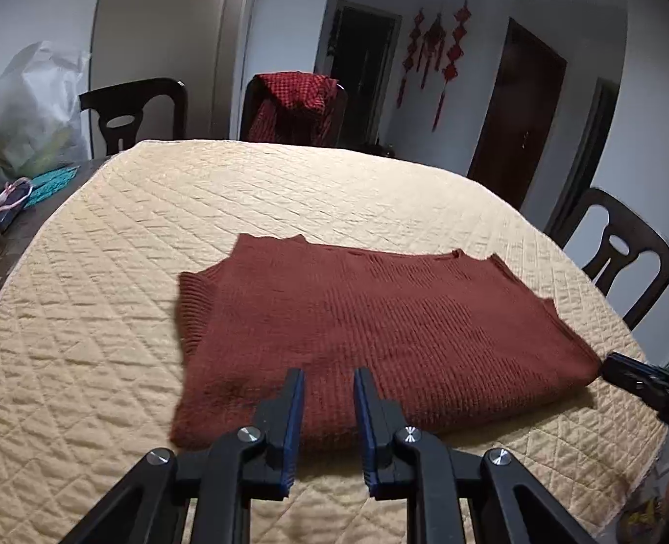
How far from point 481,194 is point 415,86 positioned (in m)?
2.828

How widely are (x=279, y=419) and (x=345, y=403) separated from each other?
3.03 inches

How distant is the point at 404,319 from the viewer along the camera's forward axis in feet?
0.741

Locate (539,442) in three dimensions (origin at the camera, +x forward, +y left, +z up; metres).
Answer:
(0.159, -0.156, -0.123)

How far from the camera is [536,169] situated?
248.1 cm

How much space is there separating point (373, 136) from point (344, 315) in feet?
12.310

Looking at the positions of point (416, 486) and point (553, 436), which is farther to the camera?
point (553, 436)

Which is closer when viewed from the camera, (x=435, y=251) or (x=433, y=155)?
(x=435, y=251)

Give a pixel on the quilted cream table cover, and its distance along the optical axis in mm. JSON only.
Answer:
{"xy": [135, 235], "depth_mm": 280}

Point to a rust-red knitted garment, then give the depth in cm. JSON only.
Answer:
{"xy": [380, 333], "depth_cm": 20.7}

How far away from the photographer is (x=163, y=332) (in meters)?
0.189

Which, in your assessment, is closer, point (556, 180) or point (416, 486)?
point (416, 486)

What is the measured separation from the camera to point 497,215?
1.800 ft

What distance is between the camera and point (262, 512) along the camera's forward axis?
11.1cm

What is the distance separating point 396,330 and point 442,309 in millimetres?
58

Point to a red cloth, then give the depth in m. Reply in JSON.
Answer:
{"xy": [297, 103], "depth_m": 0.954}

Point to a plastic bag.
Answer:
(33,112)

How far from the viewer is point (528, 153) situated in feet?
7.996

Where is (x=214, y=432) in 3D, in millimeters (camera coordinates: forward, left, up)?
(124, 59, -77)

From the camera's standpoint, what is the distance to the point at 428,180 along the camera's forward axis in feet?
2.055

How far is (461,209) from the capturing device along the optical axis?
0.517m
